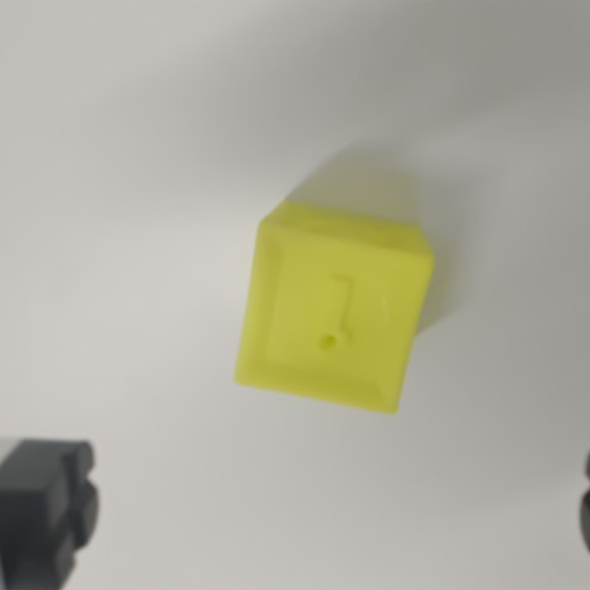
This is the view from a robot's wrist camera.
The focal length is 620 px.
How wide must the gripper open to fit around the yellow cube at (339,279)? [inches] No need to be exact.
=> 2 in, roughly.
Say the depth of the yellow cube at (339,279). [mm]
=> Approximately 190 mm.
